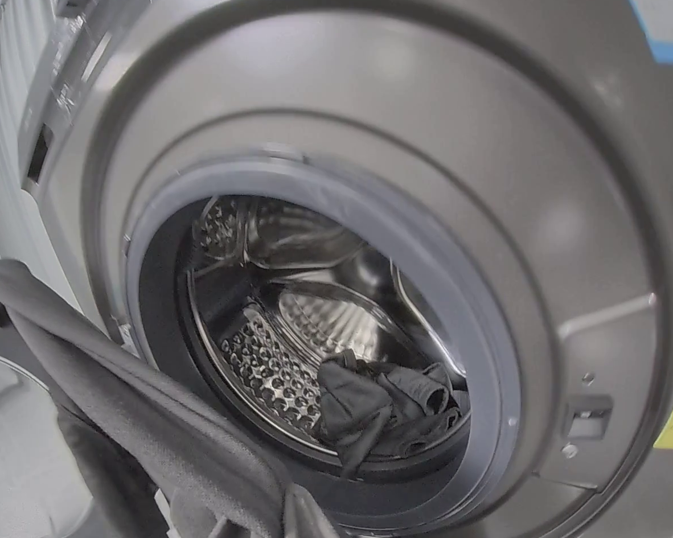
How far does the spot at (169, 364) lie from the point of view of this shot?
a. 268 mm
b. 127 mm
a.
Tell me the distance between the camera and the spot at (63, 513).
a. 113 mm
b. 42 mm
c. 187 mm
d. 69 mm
c.
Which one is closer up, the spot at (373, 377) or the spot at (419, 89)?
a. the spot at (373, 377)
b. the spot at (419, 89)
b.
